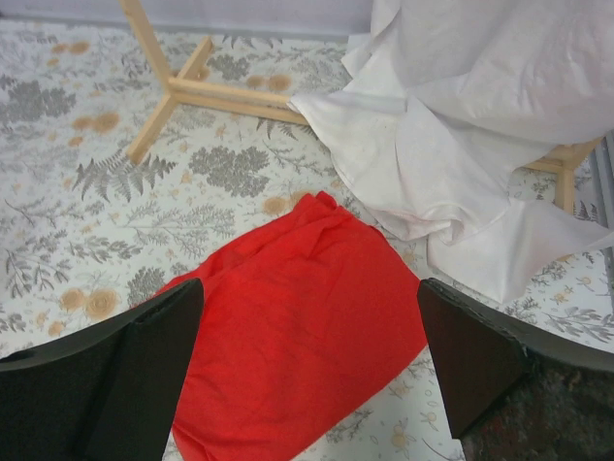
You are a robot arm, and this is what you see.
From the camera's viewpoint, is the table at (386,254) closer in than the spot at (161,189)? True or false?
true
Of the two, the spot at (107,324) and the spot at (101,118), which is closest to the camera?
spot at (107,324)
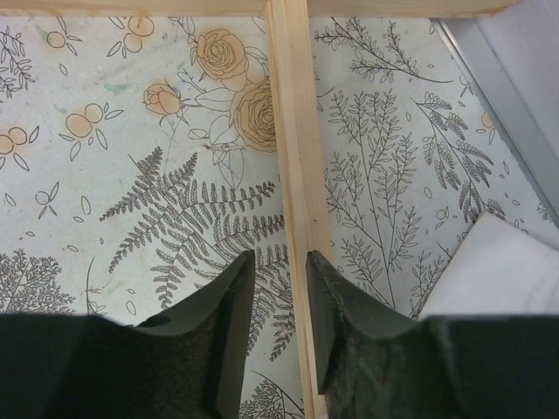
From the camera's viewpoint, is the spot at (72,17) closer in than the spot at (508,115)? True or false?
true
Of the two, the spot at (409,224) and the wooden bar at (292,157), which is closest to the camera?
wooden bar at (292,157)
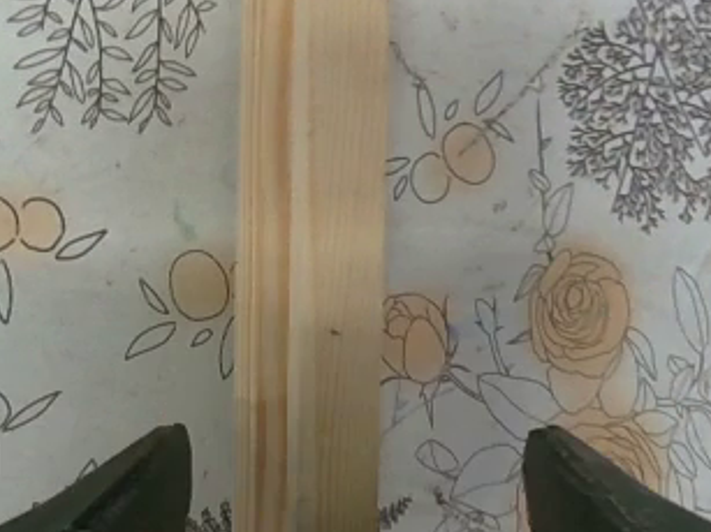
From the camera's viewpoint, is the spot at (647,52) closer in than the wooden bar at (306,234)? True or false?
false
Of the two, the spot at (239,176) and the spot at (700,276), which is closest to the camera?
spot at (239,176)
